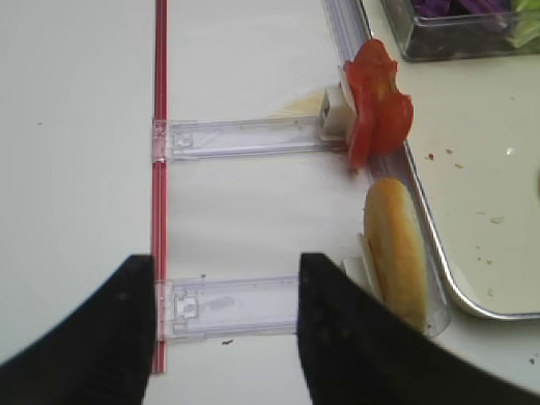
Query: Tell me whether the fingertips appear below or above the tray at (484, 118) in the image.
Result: below
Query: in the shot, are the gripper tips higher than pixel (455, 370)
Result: yes
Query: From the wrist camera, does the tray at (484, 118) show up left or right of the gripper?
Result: right
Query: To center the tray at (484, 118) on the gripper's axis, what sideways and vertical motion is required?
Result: 21.1 centimeters right; 4.0 centimeters down
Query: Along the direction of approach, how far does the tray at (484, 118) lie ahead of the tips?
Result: 29.4 centimeters
